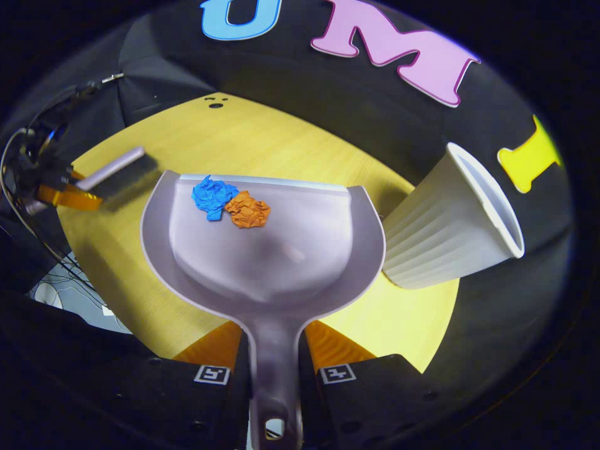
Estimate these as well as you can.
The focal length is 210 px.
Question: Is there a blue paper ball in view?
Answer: Yes

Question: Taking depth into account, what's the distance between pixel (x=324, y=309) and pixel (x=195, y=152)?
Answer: I'd say 0.362 m.

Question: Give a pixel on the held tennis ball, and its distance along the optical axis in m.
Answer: I can't find the held tennis ball in this picture.

